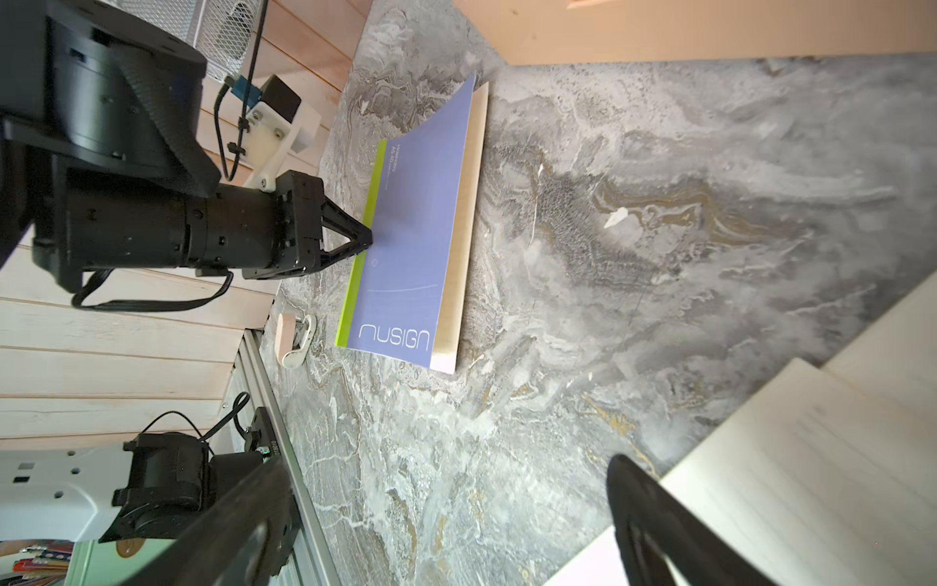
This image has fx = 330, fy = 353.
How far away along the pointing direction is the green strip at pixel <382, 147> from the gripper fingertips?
351 millimetres ahead.
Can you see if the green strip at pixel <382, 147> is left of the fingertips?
yes
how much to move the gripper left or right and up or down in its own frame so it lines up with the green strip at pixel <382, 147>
Move the gripper 83 millimetres to the left and 55 millimetres up.
